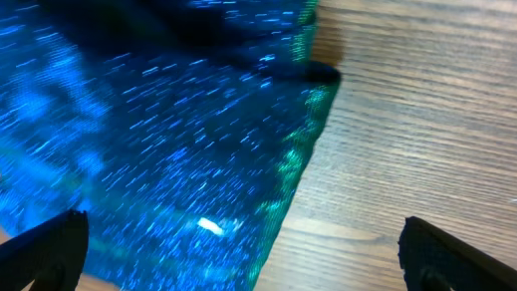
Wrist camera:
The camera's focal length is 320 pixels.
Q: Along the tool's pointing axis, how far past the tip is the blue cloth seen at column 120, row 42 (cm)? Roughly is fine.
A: Looks like 5 centimetres.
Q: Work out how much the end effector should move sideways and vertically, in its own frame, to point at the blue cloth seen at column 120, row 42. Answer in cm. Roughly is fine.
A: The gripper should go 5 centimetres to the left and 4 centimetres up.
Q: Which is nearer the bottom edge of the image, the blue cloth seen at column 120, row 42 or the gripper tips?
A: The gripper tips are closer to the bottom edge than the blue cloth seen at column 120, row 42.
